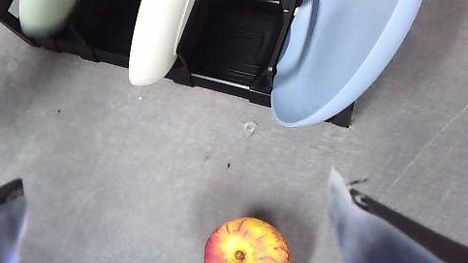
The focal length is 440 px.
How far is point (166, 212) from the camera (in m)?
0.442
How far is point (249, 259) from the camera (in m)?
0.348
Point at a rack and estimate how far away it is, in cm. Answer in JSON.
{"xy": [223, 41], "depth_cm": 48.4}
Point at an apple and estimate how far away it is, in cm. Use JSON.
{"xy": [248, 261], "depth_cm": 34.8}
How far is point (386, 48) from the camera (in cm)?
27.6
